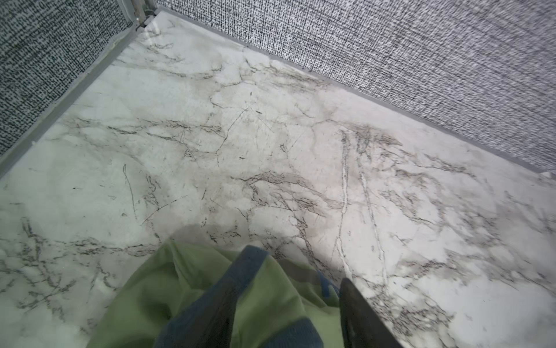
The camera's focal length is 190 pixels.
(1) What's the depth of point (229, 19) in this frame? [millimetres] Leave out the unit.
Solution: 325
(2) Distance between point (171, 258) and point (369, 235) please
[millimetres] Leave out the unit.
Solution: 223
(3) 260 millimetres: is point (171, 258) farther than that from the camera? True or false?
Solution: False.
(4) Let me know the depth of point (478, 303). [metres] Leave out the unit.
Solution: 0.251
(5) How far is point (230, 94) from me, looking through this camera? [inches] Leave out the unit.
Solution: 11.0
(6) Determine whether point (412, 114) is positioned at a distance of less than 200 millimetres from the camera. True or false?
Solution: False.
